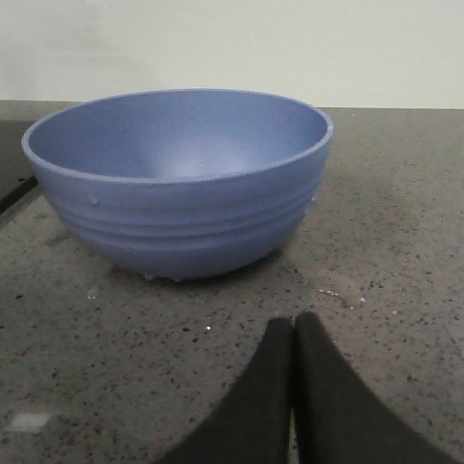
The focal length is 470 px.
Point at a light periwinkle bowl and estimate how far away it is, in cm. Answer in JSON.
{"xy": [183, 184], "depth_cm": 18.3}
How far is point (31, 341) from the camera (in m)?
0.208
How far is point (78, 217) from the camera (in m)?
0.203
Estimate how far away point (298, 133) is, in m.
0.276
